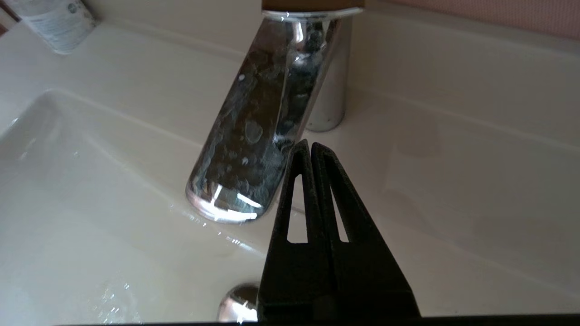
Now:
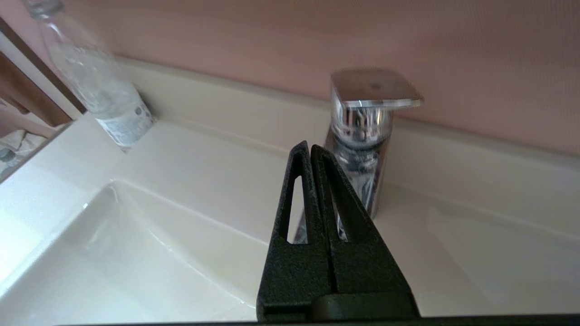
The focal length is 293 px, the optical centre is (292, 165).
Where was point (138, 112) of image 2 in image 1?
[73, 9]
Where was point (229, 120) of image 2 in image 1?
[175, 15]
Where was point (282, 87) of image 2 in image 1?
out of view
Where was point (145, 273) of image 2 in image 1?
[98, 194]
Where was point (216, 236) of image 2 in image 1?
[164, 148]
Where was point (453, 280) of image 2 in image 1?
[413, 186]
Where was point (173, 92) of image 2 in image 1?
out of view
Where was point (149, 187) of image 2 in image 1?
[87, 96]
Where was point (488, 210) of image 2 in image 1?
[460, 114]
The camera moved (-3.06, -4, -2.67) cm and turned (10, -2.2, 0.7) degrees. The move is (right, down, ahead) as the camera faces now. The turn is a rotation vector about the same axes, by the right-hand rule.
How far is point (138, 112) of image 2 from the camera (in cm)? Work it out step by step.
Match in image 1: (73, 9)
Lens distortion: small
Without the rotation = (73, 9) rotated by (-10, 2.2, -0.7) degrees = (103, 75)
Disparity in y = 75 - 112 = -37 px
Pixels from centre = 75 - 165 = -90 px
Depth = (focal length × move down - pixels from centre × move ahead) / disparity = (293 × (-4) - (-90) × (-2.67)) / (-37) = (-1172 - 240.3) / (-37) = -1412.3 / (-37) = 38.2 cm
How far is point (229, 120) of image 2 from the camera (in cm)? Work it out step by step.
Match in image 1: (175, 15)
Lens distortion: small
Without the rotation = (175, 15) rotated by (-10, 2.2, -0.7) degrees = (194, 78)
Disparity in y = 78 - 120 = -42 px
Pixels from centre = 78 - 165 = -87 px
Depth = (focal length × move down - pixels from centre × move ahead) / disparity = (293 × (-4) - (-87) × (-2.67)) / (-42) = (-1172 - 232.29) / (-42) = -1404.29 / (-42) = 33.4 cm
